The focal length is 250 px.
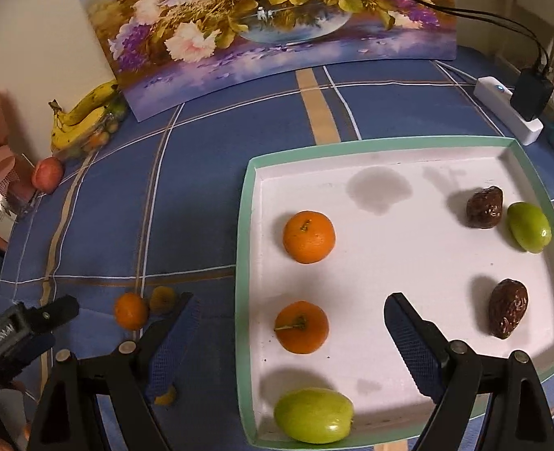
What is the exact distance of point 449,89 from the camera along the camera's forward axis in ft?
0.832

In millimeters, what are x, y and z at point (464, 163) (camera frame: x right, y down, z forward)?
(190, -64, 197)

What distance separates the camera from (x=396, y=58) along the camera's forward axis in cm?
30.5

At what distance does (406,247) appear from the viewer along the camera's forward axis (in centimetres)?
17.7

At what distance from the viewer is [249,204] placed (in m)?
0.206

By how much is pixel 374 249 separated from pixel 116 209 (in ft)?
0.998

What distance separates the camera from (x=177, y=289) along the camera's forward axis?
0.209m

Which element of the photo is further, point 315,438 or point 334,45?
point 334,45

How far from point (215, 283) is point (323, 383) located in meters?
0.118

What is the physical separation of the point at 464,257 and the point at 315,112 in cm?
21.6

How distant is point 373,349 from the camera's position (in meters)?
0.150

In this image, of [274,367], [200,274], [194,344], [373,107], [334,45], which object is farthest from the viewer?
[334,45]

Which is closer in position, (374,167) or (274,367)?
(274,367)

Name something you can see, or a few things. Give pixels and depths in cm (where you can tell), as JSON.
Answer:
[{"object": "green-rimmed white tray", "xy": [247, 232], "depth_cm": 19.4}, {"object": "flower painting", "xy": [272, 15], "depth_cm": 26.4}, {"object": "loose tangerine", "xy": [130, 309], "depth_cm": 18.3}, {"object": "power strip", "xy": [508, 109]}]

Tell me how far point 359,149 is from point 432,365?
0.616ft

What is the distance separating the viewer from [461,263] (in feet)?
0.521

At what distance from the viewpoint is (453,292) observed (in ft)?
0.495

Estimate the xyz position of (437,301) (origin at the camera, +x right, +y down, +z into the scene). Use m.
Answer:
(0.118, 0.057, 0.152)
